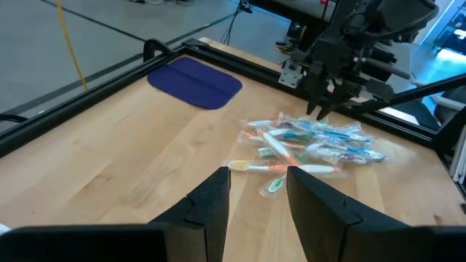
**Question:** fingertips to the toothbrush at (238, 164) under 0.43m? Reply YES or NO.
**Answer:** YES

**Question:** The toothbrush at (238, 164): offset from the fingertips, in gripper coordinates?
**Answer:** left by 0.005m, down by 0.126m, forward by 0.251m

